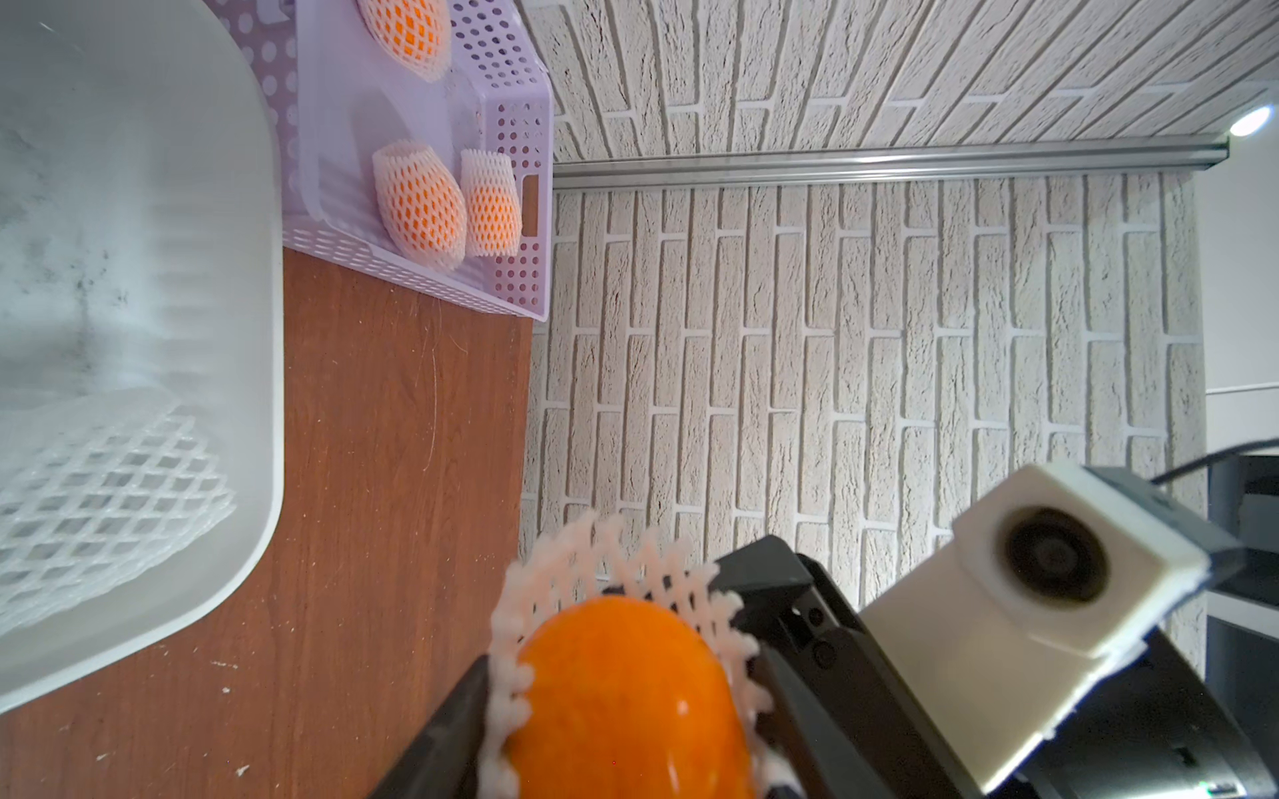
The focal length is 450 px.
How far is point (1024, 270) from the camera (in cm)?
62.6
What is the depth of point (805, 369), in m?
0.67
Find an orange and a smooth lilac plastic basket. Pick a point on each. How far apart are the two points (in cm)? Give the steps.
Orange: pixel (633, 728), depth ≈ 7.6 cm
Smooth lilac plastic basket: pixel (348, 101), depth ≈ 33.1 cm
Gap in the image plane ≈ 33.7 cm
Depth gap = 33.1 - 7.6 = 25.5 cm
Straight-line distance = √(gap in the image plane² + depth gap²) = √(33.7² + 25.5²) = 42.3 cm
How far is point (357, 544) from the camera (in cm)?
36.1
